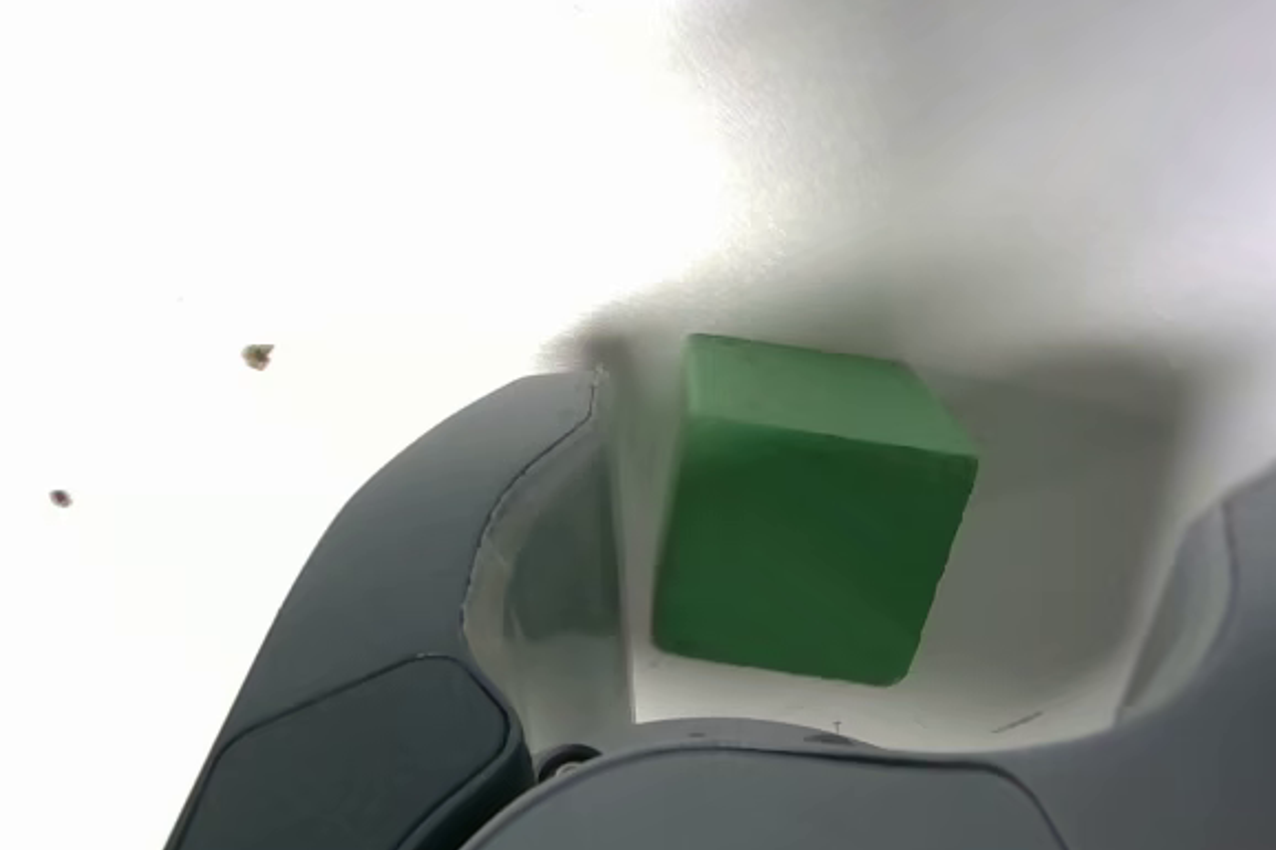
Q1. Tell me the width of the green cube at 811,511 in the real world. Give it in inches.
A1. Around 1.6 in, I'd say.

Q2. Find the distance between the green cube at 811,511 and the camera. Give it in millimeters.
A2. Close to 122 mm.

